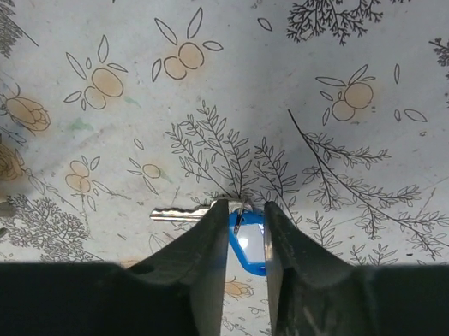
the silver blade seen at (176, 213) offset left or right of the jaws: Left 34 millimetres
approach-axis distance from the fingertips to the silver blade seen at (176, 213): 6 millimetres
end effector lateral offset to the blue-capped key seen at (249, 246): Right 2 millimetres
